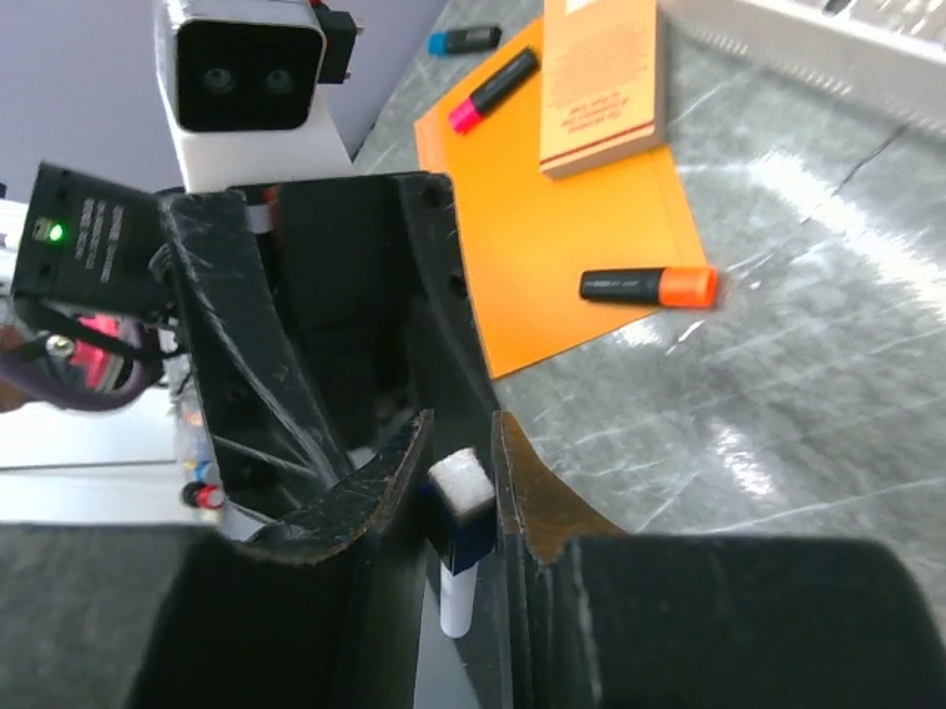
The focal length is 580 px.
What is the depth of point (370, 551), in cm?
6.6
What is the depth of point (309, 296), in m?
0.195
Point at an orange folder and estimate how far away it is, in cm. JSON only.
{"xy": [534, 229], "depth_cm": 51.2}
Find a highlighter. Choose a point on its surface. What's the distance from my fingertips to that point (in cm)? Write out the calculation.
Where the fingertips would meet: at (463, 424), depth ≈ 14.9 cm
Highlighter: at (674, 287), depth ≈ 39.4 cm
Forward = object depth − fingertip depth = 39.4 − 14.9 = 24.5 cm
Right of the fingertips ≈ 13.5 cm
Down from the fingertips ≈ -6.2 cm
Straight-line distance = √(forward² + right² + down²) = √(24.5² + 13.5² + (-6.2)²) = 28.7 cm
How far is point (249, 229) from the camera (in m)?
0.169
